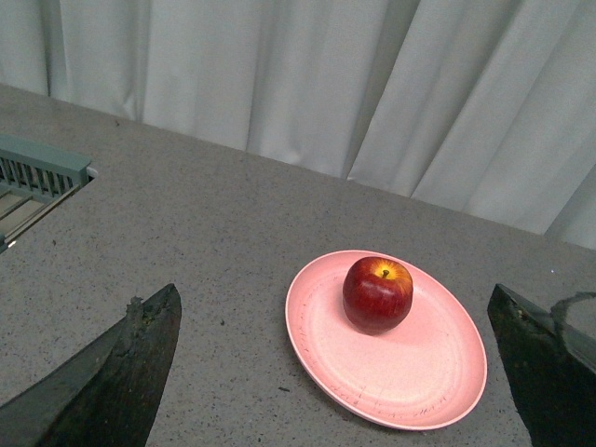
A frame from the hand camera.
how much do we shift the wrist sideways to center the fingers on the plate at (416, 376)
[A] right 4.5 inches
[B] left 4.5 inches
[A]

find the forward offset of the apple from the fingertips along the gripper's pointing direction
[A] 8.8 inches
[B] 13.5 inches
[C] 20.6 inches
[D] 31.5 inches
[A]

Side of the apple with respect to the end effector: left or right?
[A] right
[B] left
[A]

How big a vertical shift, in the gripper frame, aims the gripper at the plate?
[A] down 10.3 inches
[B] up 10.3 inches
[A]

